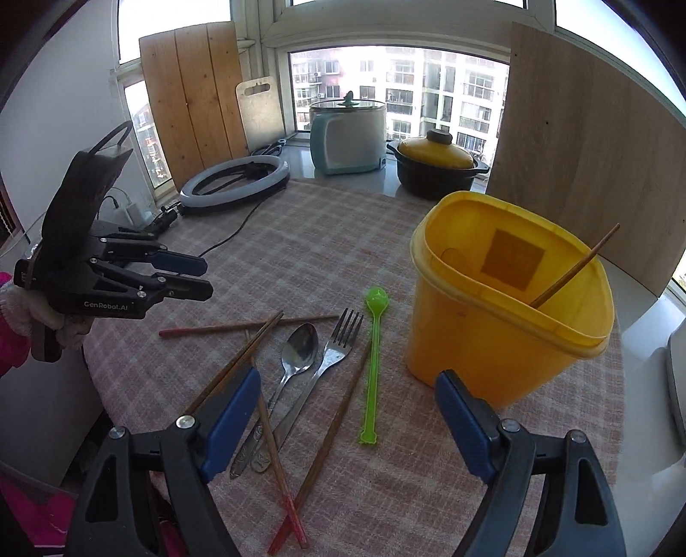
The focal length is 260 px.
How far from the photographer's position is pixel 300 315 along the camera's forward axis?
0.286 metres

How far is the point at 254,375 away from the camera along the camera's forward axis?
102 millimetres

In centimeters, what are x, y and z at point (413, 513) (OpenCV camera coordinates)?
(5.5, 17.2, 15.3)

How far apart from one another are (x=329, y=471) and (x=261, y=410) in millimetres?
80

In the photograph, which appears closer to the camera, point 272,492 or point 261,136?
point 272,492

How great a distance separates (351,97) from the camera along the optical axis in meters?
0.444

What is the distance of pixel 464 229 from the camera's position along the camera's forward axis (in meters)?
0.200

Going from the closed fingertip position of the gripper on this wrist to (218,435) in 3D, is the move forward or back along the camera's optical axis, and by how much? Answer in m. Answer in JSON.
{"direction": "back", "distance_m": 0.062}

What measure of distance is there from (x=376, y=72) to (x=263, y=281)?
0.613 metres

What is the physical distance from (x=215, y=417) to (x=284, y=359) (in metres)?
0.180

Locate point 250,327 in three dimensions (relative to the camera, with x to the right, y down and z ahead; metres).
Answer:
(-0.103, 0.033, 0.274)

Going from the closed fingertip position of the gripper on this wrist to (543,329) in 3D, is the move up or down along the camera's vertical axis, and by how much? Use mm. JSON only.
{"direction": "up", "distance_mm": 21}

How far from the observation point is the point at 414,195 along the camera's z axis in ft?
1.513

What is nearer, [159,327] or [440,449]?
[440,449]

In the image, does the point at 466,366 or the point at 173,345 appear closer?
the point at 466,366

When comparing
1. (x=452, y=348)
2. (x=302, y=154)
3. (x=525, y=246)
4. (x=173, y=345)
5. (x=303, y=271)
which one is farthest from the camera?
(x=302, y=154)

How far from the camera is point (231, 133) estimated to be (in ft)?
1.826

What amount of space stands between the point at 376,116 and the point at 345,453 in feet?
1.847

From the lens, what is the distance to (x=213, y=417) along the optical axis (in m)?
0.072

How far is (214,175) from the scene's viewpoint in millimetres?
549

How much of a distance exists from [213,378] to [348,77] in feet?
2.488

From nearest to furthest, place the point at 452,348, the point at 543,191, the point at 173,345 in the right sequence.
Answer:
the point at 452,348
the point at 173,345
the point at 543,191

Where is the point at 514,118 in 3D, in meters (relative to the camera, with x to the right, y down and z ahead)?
(0.318, -0.338, 0.330)

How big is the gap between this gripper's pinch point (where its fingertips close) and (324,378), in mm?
117

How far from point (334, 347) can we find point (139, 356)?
9.68 inches

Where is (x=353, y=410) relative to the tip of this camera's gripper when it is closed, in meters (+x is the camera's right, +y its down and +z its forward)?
(0.006, 0.062, 0.088)

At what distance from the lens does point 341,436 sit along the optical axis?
0.201 metres
